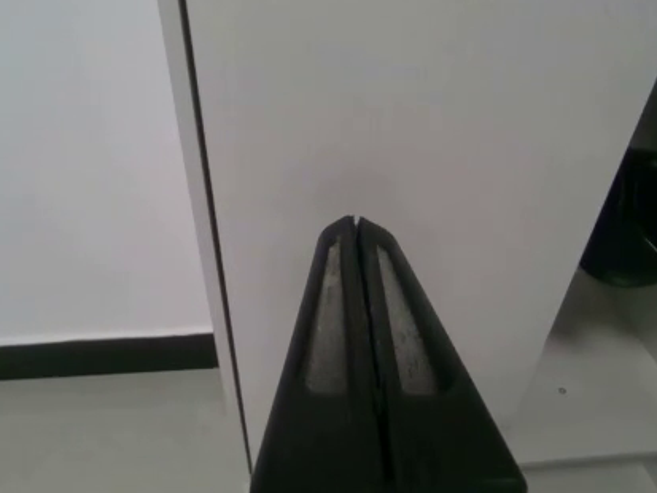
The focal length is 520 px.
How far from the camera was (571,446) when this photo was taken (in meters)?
0.51

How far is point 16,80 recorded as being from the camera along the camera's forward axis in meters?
0.47

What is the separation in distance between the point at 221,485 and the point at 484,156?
0.50 meters

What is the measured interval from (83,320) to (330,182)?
50.8 cm

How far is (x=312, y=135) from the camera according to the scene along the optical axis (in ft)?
0.81

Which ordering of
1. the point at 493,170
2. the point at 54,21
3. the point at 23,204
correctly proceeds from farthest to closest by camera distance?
the point at 23,204 → the point at 54,21 → the point at 493,170

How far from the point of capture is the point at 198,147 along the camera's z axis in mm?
239

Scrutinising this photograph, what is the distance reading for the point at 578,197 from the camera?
29.5 centimetres

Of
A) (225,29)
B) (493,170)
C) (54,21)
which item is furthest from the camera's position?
(54,21)

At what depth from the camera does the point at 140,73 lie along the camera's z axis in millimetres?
474

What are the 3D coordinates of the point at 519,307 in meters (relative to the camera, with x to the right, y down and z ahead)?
(0.125, 0.041, 0.346)

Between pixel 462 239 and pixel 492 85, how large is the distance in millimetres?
90

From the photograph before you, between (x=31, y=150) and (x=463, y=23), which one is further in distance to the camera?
(x=31, y=150)

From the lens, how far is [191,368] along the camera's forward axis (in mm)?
699

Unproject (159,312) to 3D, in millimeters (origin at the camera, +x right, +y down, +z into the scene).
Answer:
(-213, 84, 652)

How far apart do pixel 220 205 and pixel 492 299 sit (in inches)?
7.25

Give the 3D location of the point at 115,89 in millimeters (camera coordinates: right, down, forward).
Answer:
(-198, -145, 481)

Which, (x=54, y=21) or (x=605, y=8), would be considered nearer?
(x=605, y=8)

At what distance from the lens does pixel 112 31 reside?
45.1cm

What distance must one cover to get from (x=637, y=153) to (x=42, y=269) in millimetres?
640

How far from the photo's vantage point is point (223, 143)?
243 mm

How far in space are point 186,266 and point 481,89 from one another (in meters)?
0.45

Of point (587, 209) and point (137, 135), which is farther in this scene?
point (137, 135)
